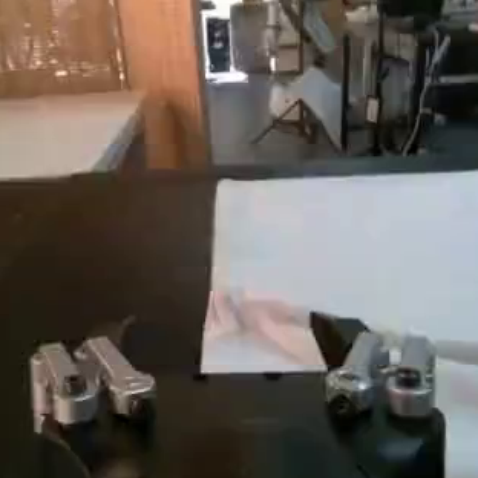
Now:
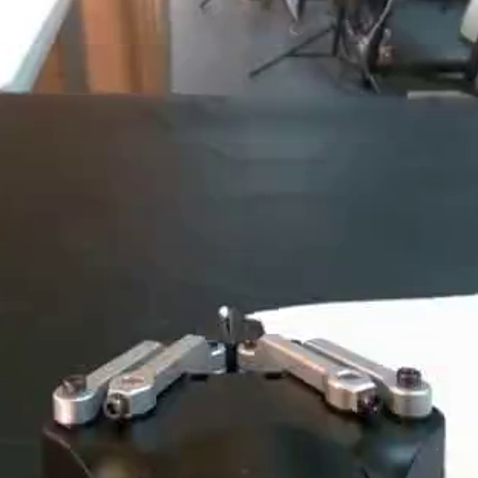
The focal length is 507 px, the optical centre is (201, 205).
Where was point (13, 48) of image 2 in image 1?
[94, 152]
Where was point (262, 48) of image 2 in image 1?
hidden
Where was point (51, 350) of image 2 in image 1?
[116, 277]
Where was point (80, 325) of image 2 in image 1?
[133, 267]
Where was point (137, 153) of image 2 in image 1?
[173, 196]
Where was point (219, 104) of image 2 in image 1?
[231, 169]
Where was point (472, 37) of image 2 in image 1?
out of view
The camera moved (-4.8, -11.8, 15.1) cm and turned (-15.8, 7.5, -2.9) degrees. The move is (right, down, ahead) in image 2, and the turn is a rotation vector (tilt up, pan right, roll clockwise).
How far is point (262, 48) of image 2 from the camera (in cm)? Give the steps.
In image 1: hidden, so can't triangulate
Depth by eye ≈ 265.0 cm
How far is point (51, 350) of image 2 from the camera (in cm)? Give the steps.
In image 1: (116, 277)
Lens distortion: small
With the camera's turn undone = (116, 277) rotated by (15.8, -7.5, 2.9) degrees = (45, 130)
Parallax in y = 130 - 350 = -220 px
Pixels from centre = 130 - 205 = -75 px
Depth = (focal length × move down - pixels from centre × move ahead) / parallax = (507 × (-11.8) - (-75) × 15.1) / (-220) = (-5982.6 - (-1132.5)) / (-220) = -4850.1 / (-220) = 22.0 cm
